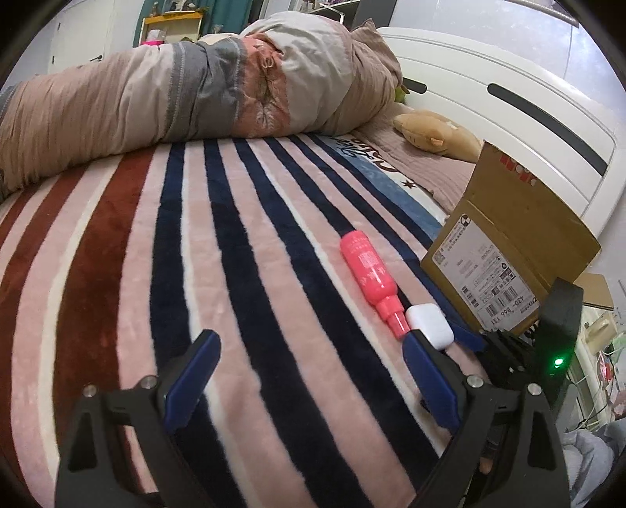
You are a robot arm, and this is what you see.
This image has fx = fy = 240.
In terms of distance to the camera, between the point at (214, 191) and the point at (258, 362) the larger belongs to the point at (214, 191).
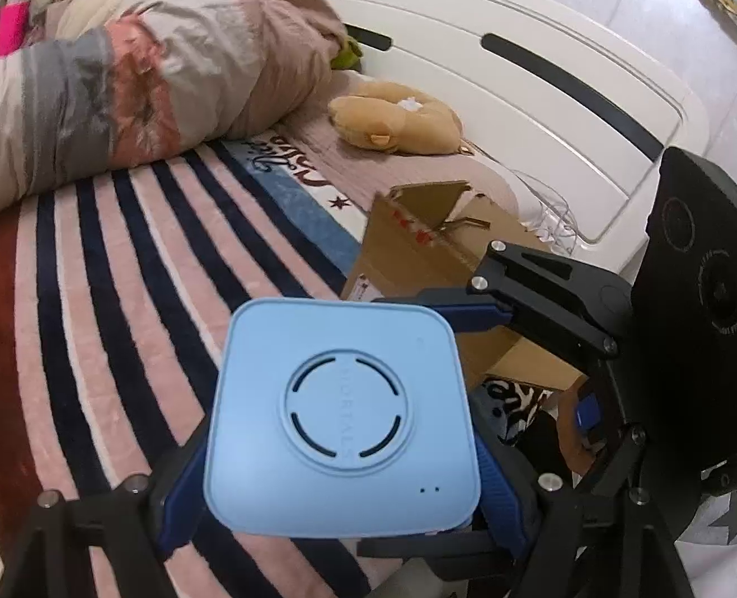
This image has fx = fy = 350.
In terms of distance to the camera, between the point at (583, 148) and the point at (577, 357) the larger belongs to the point at (583, 148).
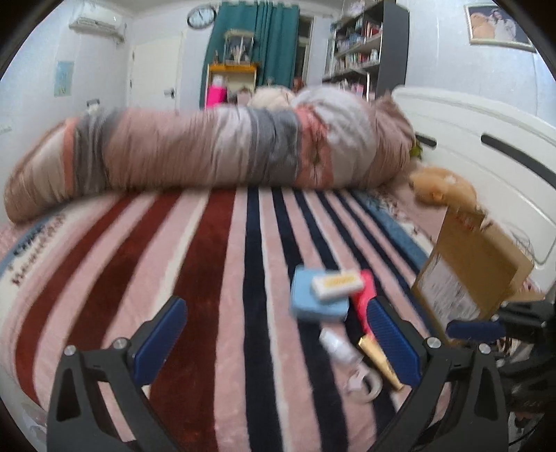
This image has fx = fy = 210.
In terms of distance to the camera, between the point at (410, 74) and the point at (292, 203) the larger belongs to the point at (410, 74).
